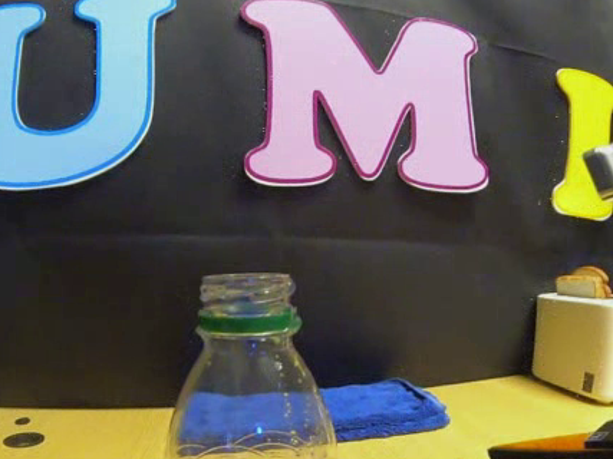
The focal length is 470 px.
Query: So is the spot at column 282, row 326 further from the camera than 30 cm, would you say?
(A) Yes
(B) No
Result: B
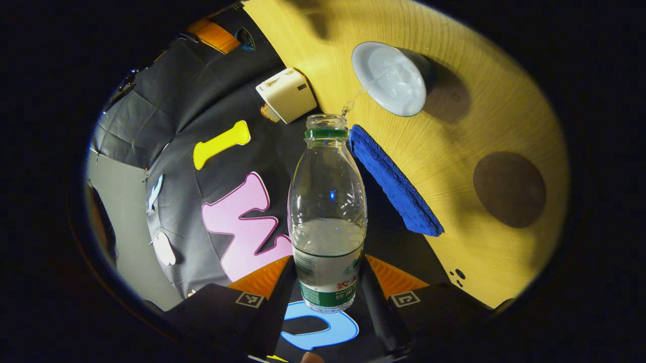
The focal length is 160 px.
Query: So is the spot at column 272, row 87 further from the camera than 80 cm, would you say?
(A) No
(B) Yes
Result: A
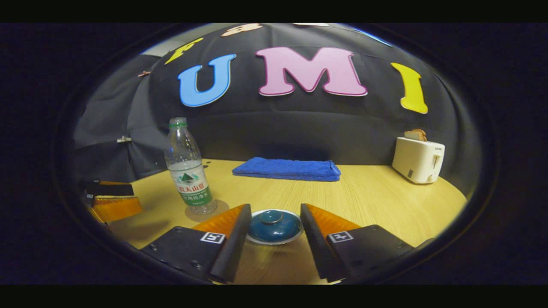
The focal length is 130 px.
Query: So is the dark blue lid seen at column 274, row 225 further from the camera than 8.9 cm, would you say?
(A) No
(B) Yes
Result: B
